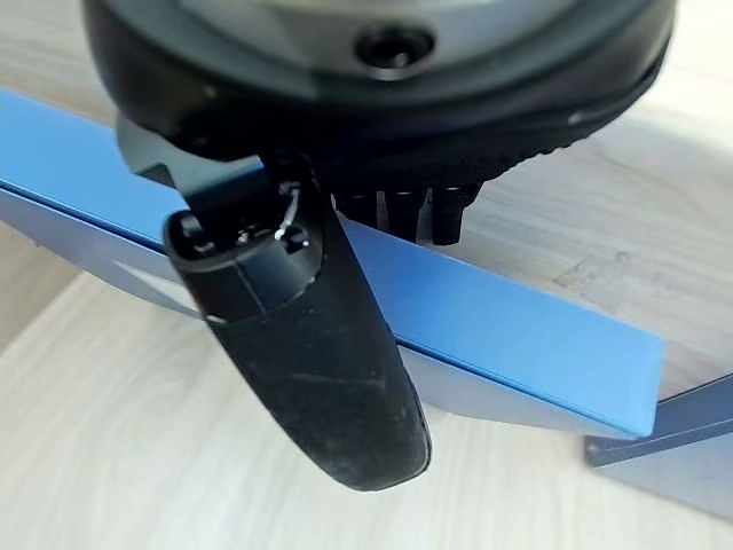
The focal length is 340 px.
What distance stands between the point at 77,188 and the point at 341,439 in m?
0.099

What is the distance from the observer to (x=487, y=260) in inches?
6.15

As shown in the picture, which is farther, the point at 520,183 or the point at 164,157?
the point at 520,183

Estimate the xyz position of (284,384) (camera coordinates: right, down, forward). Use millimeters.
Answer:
(-15, 18, 63)

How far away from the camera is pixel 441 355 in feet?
0.302

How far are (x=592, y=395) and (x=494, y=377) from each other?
26 millimetres

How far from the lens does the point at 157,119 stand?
4.8 centimetres

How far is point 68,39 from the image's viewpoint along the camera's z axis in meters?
0.138

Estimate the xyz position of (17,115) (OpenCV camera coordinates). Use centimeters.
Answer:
(-10.6, -5.2, 10.1)

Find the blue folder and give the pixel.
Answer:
[493, 311]

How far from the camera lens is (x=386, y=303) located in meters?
0.095

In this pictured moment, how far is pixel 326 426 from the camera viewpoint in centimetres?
7.1

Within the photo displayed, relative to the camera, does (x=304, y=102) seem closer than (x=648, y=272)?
Yes

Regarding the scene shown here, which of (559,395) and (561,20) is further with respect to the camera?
(559,395)

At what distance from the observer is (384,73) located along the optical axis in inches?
1.71

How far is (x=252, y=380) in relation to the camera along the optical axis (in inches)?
2.46

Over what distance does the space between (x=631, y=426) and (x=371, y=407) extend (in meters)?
0.072

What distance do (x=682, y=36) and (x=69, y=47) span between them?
0.697 feet
